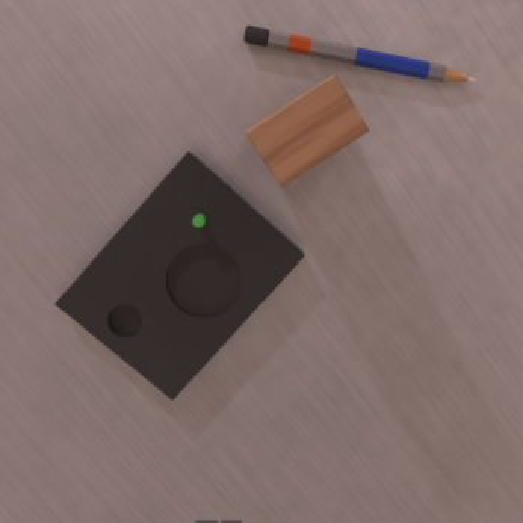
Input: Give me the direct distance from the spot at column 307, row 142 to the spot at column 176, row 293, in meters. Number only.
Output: 0.13
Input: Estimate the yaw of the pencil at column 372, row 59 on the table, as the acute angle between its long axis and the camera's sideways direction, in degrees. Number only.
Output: 10
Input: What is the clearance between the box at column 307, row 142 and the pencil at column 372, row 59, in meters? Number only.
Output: 0.01
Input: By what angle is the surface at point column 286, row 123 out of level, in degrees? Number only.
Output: 0
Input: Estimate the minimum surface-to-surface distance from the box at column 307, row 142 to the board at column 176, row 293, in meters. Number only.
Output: 0.02
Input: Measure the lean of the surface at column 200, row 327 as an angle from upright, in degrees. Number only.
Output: 90
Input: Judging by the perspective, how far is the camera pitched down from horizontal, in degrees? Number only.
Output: 79
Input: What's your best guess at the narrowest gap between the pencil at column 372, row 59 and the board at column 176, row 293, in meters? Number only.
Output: 0.06
